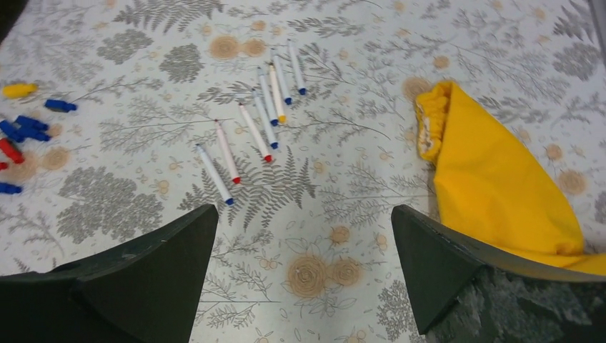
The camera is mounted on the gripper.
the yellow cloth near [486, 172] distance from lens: 12.6 in
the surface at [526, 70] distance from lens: 15.7 in
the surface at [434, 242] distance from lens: 4.0 in
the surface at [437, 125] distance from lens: 13.8 in
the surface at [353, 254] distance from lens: 13.1 in
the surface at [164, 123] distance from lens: 15.1 in
